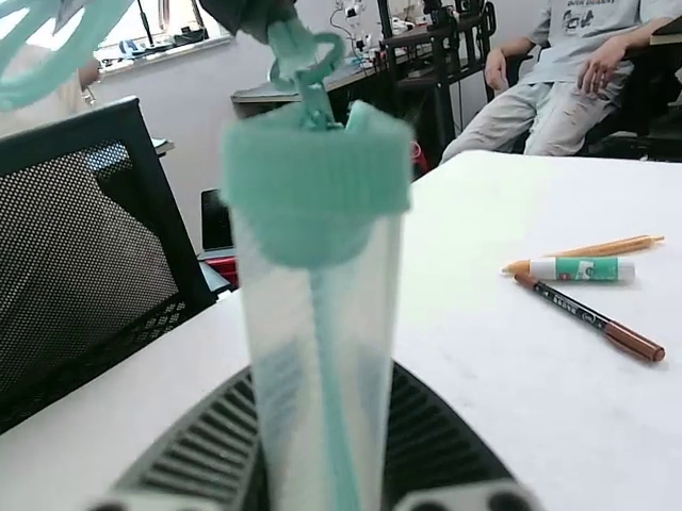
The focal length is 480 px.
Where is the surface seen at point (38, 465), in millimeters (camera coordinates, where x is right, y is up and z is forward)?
(-248, -172, 393)

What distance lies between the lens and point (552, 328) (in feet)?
1.221

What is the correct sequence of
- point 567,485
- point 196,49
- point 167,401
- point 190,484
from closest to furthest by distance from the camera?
point 190,484 < point 567,485 < point 167,401 < point 196,49

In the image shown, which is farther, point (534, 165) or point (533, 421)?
point (534, 165)

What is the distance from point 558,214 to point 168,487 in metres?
0.509

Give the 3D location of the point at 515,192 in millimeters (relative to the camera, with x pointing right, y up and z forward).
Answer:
(219, 81, 612)

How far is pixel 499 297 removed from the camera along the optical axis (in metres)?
0.426

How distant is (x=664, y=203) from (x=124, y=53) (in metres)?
2.298

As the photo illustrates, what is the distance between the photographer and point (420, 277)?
492 mm

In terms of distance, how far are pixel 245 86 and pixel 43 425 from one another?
2.260m

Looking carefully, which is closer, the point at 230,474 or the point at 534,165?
the point at 230,474

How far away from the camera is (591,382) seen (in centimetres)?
31.5

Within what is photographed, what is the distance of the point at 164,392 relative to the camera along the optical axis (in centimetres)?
43.6

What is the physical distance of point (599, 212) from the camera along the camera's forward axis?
0.507 meters

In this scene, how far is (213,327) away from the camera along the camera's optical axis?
515mm

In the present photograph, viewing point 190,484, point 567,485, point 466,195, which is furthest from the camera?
point 466,195

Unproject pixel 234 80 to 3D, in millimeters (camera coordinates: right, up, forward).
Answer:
(-538, 878, 2411)

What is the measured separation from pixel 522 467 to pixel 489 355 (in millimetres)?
101

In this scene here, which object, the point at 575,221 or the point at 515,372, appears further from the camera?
the point at 575,221

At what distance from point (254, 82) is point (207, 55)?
25.9 cm

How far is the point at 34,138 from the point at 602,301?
0.602 meters

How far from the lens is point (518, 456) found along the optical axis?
28.4cm

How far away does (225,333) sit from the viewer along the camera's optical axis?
0.496 meters
